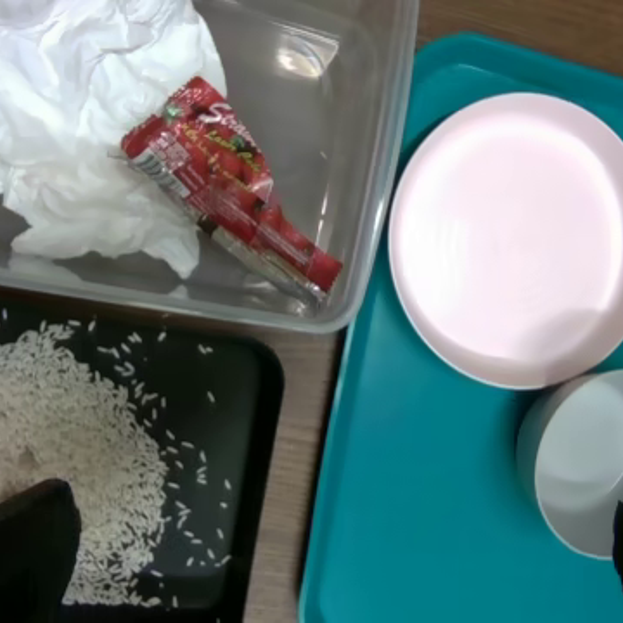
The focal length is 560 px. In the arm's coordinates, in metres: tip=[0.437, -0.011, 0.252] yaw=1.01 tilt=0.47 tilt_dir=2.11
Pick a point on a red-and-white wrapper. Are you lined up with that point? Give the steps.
Red-and-white wrapper: at (192, 147)
Spot straight below the gripper: (252, 353)
Error right in the picture ≈ -0.033 m
Error up in the picture ≈ 0.113 m
Picture right, in the arm's axes = (cos(yaw), sin(yaw)) = (cos(1.01), sin(1.01)) = (0.532, 0.847)
Picture up, in the arm's axes = (-sin(yaw), cos(yaw)) = (-0.847, 0.532)
Move = error right · picture right + error up · picture up = -0.033 · (0.532, 0.847) + 0.113 · (-0.847, 0.532) = (-0.113, 0.032) m
New position = tip + move = (0.437, -0.011) + (-0.113, 0.032) = (0.324, 0.021) m
Distance to move = √((-0.113)² + 0.032²) = 0.117 m
Lined up (within 0.02 m)? 0.117 ≥ 0.02, so no
